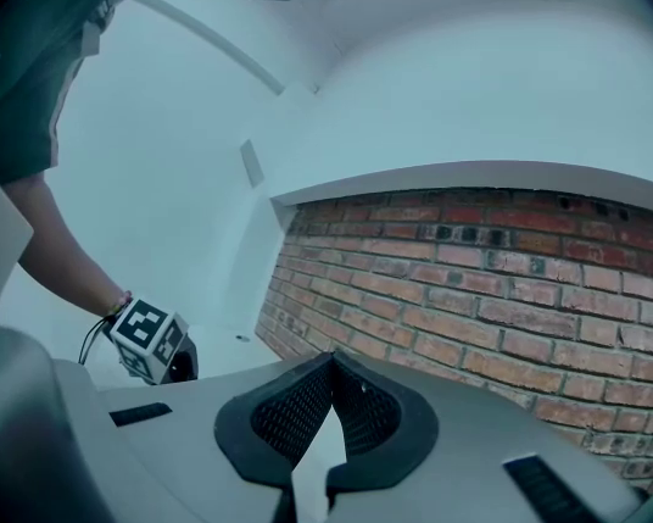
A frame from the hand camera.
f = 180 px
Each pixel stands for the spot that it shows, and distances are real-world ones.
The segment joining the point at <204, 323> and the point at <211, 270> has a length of 10.0 in.
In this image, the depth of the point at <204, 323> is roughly 29.1 in.
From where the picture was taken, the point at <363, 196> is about 25.9 in away.
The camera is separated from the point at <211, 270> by 31.0 in.
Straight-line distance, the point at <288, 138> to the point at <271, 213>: 17.4 in.
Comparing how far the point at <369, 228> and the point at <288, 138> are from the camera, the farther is the point at <288, 138>.
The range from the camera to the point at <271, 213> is 34.6 in.
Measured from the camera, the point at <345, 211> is 27.4 in away.
